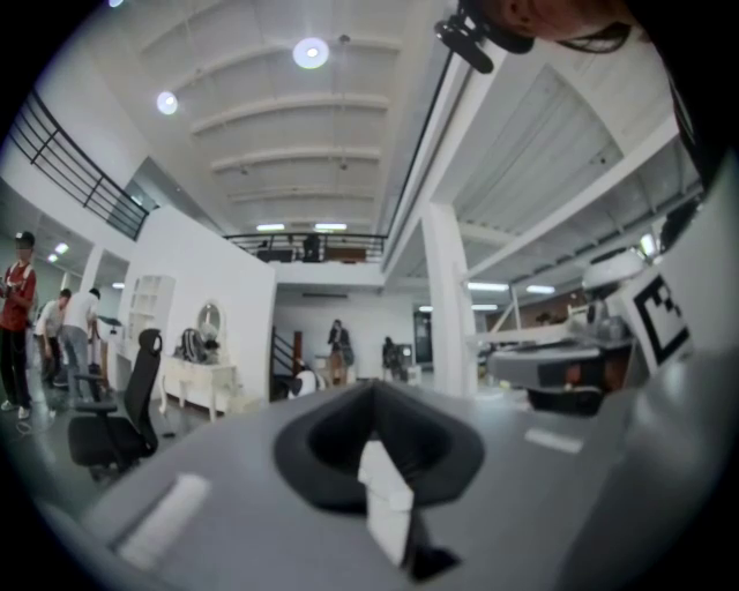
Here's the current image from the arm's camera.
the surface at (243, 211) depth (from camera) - 5.67 m.
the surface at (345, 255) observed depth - 3.99 m.
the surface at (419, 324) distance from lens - 5.91 m.
